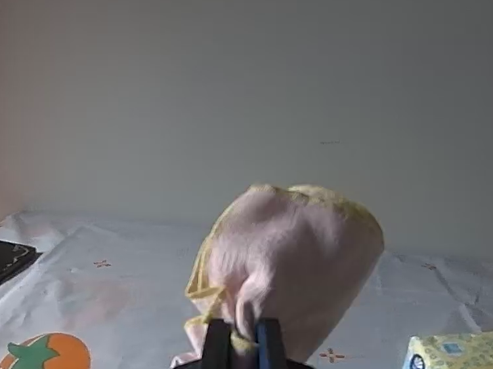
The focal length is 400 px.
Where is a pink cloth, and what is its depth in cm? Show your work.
Pixel: (295, 255)
Opposite edges: (192, 271), (317, 348)
Size in pixels = √((317 − 192)² + (348 − 271)²) = 147 px
True size ≈ 5.2 cm
Distance from the camera = focal length × true size / size in pixels = 400 × 5.2 / 147 = 14.1 cm
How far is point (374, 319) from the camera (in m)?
0.372
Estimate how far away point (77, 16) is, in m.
0.458
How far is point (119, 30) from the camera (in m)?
0.461
